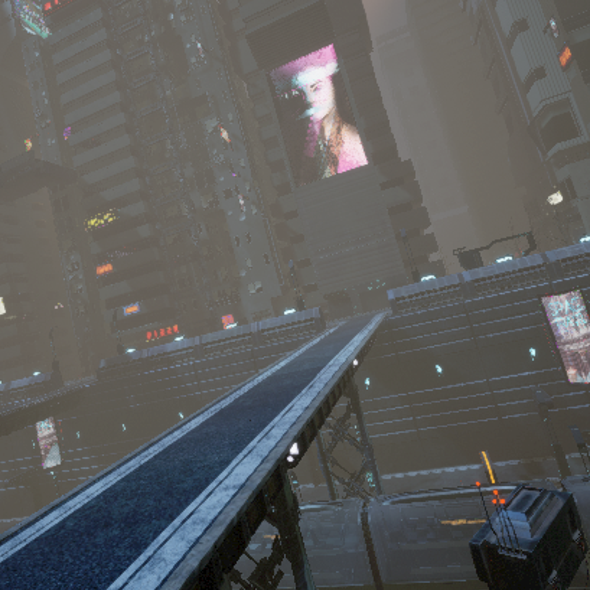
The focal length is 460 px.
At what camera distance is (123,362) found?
151 feet

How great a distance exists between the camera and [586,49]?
49017mm

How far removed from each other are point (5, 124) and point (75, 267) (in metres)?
30.3

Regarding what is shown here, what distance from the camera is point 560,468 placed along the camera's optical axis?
32.1 meters

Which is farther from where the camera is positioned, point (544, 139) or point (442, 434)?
point (544, 139)

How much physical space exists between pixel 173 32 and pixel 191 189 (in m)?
21.1

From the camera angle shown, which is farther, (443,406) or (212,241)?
(212,241)

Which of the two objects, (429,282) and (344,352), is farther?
(429,282)

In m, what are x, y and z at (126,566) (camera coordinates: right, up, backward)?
(-2.33, -3.65, -6.52)

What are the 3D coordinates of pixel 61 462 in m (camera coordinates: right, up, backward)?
(-24.08, -16.95, -47.19)

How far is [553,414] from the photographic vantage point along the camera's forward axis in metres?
36.4

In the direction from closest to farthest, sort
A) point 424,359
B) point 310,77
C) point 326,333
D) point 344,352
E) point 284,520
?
point 284,520
point 344,352
point 326,333
point 424,359
point 310,77

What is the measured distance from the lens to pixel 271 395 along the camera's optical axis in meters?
16.3

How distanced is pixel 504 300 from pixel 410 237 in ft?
56.4

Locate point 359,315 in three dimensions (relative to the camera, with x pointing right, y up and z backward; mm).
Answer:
(6504, -1850, -49491)

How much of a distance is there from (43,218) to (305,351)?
2491 inches

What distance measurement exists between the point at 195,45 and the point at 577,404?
2153 inches

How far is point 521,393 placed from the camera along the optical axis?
3679cm

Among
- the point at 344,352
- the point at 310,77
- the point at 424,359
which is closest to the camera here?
the point at 344,352

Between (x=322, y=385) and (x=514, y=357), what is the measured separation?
25835 mm

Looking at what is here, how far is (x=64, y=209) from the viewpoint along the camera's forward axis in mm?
59677

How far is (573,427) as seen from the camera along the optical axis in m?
25.4

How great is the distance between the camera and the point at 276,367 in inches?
933
